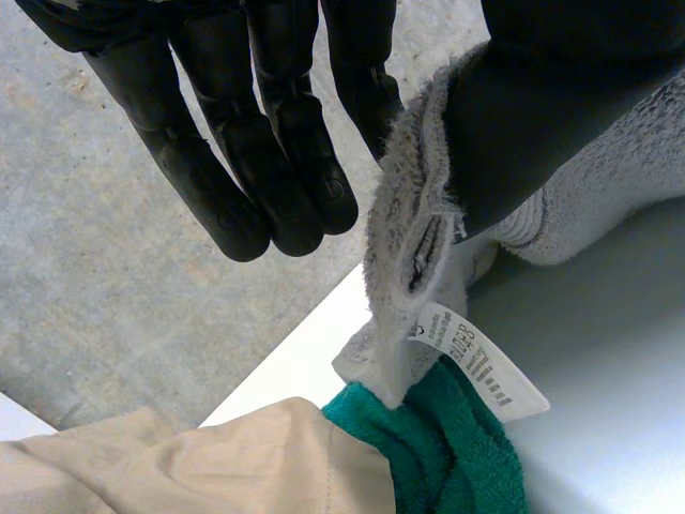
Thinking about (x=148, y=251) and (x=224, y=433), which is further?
(x=148, y=251)

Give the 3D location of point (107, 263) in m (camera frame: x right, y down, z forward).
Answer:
(-0.300, 0.004, 0.531)

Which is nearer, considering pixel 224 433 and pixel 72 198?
pixel 224 433

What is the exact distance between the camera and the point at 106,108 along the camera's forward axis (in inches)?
19.97

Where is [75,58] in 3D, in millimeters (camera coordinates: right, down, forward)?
(-316, -239, 491)

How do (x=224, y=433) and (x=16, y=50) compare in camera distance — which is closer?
(x=224, y=433)

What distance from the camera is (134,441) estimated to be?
10.87 inches

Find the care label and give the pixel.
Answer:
[475, 364]

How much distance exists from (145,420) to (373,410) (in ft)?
0.56

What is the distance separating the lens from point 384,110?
5.73 inches

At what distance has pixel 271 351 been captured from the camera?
62.0 cm

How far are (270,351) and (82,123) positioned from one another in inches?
15.03

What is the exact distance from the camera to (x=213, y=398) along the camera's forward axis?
1.974 feet

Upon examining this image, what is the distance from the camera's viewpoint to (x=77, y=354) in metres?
0.53

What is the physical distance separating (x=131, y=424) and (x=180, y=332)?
0.28 metres

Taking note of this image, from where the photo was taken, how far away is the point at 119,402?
560 mm

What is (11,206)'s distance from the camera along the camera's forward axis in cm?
48.8

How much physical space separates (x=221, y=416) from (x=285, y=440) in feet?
1.25
